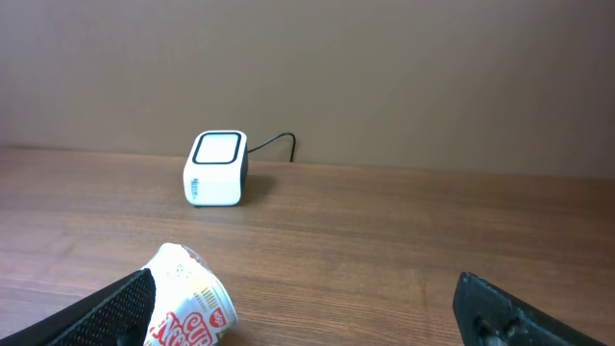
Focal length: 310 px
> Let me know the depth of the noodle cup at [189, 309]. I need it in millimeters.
224 millimeters or so.
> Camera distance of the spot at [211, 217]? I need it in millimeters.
The depth is 466 millimeters.
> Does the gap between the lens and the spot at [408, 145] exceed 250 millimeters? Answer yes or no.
yes
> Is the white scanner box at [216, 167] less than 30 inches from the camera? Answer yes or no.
yes
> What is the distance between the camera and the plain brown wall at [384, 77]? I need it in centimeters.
It's 54.9 centimeters away.
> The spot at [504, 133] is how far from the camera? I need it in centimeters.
The depth is 55.8 centimeters.
